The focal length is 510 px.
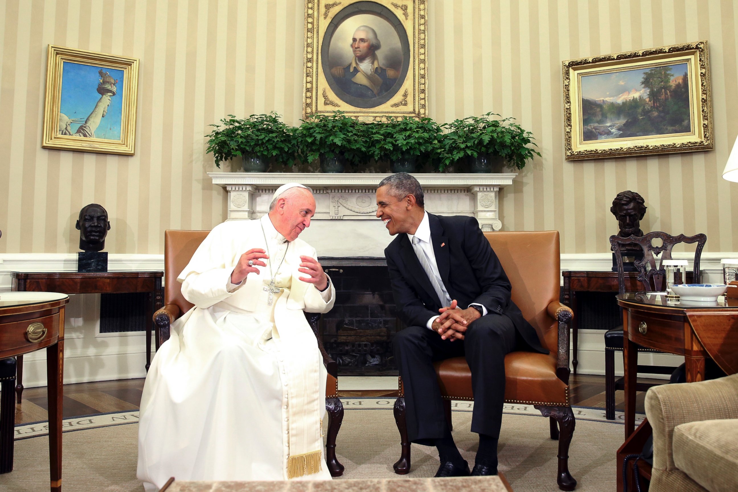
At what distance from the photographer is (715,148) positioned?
4402 millimetres

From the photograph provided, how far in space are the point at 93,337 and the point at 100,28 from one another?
2.81 meters

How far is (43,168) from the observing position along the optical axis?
14.5ft

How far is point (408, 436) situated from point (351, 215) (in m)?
2.59

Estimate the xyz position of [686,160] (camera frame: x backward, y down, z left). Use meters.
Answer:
(-4.49, -0.76, -2.82)

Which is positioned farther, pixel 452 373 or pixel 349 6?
pixel 349 6

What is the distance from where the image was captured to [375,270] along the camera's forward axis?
4.56 meters

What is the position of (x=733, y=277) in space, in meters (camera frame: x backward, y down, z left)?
(-2.62, 0.16, -1.89)

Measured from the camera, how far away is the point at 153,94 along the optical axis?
15.5 feet

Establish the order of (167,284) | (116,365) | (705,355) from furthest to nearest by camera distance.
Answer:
(116,365), (167,284), (705,355)

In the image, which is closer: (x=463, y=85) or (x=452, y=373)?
(x=452, y=373)

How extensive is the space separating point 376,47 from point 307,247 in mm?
2933

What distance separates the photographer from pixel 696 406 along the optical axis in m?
1.50

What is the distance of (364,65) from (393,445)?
11.7ft

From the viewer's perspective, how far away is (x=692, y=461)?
4.45 ft

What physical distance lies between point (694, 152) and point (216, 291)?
4.29 metres

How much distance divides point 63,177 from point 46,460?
283 centimetres

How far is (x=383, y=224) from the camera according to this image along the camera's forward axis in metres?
4.56

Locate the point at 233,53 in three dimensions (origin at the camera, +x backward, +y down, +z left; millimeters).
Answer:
(-4871, -1856, 1310)

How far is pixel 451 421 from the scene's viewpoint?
284 cm

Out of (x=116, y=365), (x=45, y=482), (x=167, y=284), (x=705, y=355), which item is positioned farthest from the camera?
(x=116, y=365)

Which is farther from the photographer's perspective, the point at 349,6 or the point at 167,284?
the point at 349,6

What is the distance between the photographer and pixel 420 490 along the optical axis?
1.25 meters
